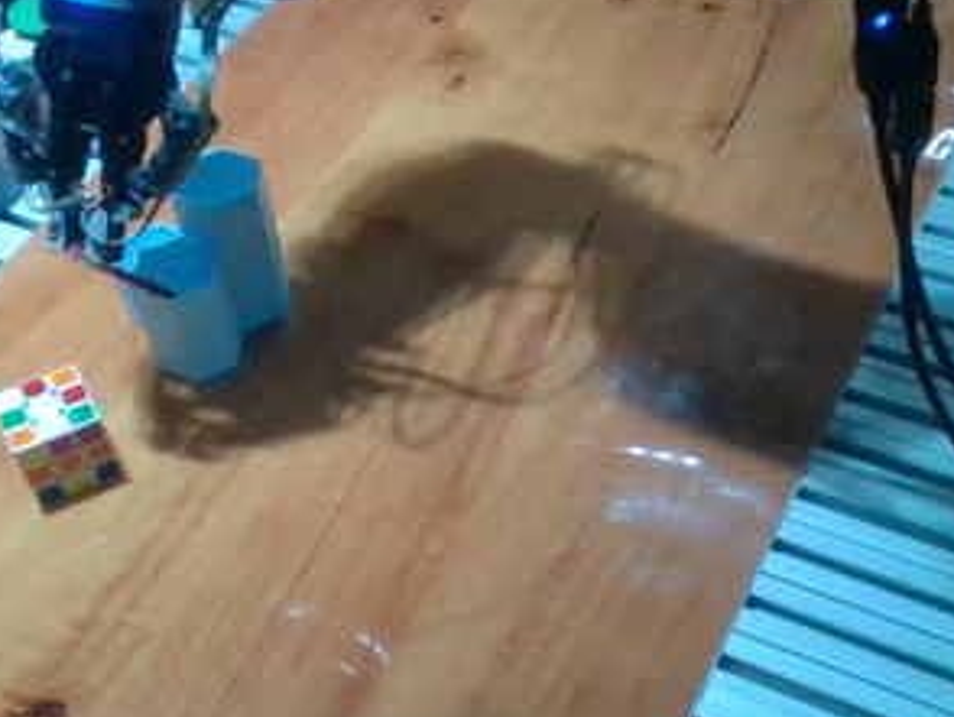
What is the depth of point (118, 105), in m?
0.825
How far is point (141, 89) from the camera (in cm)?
82.4
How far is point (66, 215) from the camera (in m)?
0.863
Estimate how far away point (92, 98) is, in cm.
83.4
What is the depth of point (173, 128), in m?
0.822
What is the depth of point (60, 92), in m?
0.830
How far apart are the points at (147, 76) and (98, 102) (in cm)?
3.1
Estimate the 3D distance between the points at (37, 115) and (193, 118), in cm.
10.9
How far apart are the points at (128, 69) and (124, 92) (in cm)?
1.3
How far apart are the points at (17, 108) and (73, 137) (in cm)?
3.6
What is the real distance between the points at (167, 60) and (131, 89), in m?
0.025
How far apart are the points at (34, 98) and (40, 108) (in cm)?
1.0
